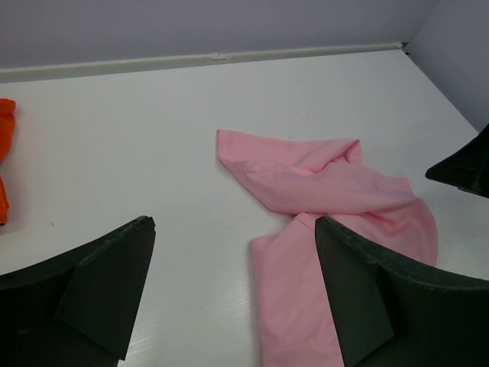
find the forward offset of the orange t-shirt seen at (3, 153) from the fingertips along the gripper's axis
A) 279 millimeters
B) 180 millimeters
B) 180 millimeters
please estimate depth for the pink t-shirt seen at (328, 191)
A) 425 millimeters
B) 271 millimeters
A) 425 millimeters
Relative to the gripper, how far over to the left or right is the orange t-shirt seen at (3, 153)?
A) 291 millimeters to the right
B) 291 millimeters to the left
B) 291 millimeters to the left
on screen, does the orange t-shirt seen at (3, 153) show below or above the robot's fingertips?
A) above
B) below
A) above
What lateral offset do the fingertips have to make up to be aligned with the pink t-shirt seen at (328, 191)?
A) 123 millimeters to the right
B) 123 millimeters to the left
A) 123 millimeters to the right
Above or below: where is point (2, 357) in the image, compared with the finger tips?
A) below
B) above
A) below
